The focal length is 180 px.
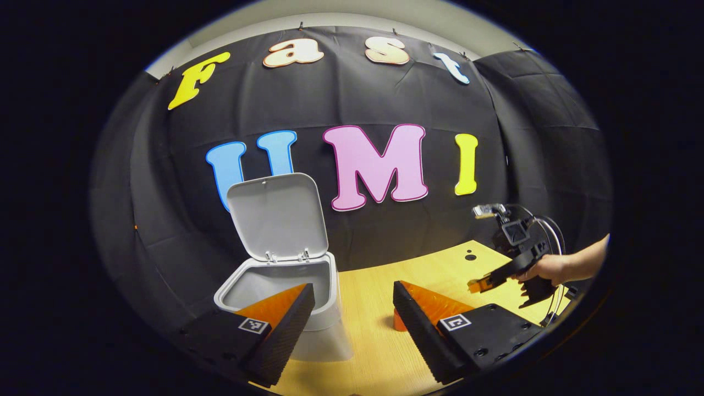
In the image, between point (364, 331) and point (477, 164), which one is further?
point (477, 164)

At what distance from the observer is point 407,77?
1.612ft

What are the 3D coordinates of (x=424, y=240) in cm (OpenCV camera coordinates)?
(31.1, 18.4, 68.6)

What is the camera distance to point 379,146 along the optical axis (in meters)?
0.547

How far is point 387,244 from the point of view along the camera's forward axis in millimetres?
669

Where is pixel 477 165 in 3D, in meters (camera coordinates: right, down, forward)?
(0.551, -0.183, 0.612)

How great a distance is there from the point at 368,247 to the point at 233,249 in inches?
21.48

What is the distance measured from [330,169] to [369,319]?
554 mm

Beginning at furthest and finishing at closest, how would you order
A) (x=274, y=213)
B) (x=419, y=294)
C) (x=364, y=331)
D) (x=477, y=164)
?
(x=477, y=164) > (x=364, y=331) > (x=274, y=213) > (x=419, y=294)

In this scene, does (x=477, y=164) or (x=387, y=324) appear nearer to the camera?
(x=387, y=324)

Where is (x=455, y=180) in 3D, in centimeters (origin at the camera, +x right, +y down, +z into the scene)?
(41.7, -9.8, 61.8)

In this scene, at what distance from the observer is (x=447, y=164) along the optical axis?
0.595 m

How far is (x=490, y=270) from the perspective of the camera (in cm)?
48.6

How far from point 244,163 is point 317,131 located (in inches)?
10.37

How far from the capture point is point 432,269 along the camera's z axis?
0.614m

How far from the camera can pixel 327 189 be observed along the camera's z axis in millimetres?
569

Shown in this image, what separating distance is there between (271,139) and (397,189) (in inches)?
18.12

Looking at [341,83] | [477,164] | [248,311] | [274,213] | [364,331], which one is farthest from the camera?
[477,164]

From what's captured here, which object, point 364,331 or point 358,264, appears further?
point 358,264

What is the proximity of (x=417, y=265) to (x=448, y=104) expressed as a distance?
2.550ft

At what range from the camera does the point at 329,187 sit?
22.37 inches

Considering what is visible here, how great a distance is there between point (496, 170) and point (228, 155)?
1117mm

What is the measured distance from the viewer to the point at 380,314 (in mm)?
436
